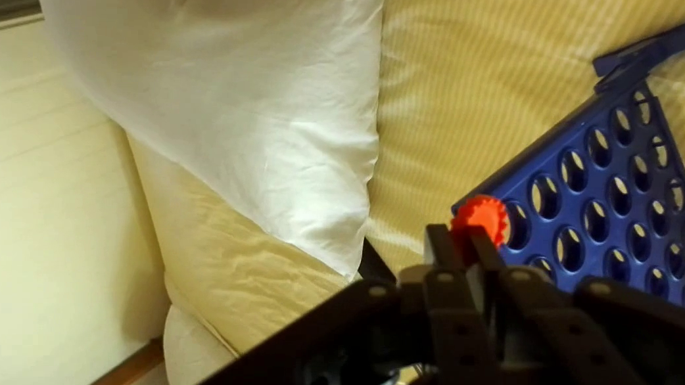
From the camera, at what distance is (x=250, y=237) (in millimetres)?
1058

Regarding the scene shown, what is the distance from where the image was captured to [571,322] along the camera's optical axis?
9.6 cm

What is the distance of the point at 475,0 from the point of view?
425mm

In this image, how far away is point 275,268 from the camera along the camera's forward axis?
1.04m

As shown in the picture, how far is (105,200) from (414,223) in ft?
3.46

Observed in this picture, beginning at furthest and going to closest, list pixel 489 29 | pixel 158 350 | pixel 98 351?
1. pixel 158 350
2. pixel 98 351
3. pixel 489 29

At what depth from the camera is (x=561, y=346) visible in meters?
0.09

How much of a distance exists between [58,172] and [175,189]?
295 mm

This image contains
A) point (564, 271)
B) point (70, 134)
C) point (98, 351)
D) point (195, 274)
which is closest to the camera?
point (564, 271)

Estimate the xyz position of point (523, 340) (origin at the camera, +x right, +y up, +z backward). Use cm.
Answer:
(4.1, -3.4, -10.7)

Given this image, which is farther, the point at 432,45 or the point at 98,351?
the point at 98,351

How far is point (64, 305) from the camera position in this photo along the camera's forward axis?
1457 mm

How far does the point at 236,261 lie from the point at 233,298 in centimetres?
18.8

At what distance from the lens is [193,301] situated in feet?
5.26

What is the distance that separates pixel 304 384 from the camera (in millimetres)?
93

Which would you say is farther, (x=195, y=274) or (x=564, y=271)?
(x=195, y=274)

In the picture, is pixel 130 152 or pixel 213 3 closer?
pixel 213 3

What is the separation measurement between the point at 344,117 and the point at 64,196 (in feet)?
3.45

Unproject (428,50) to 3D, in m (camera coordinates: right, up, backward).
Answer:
(0.087, 0.144, -0.486)

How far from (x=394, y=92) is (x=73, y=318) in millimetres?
1389

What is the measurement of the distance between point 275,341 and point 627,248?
26.9 cm

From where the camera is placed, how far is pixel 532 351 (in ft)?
0.33

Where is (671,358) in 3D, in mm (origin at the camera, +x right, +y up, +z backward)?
(72, -36, -101)
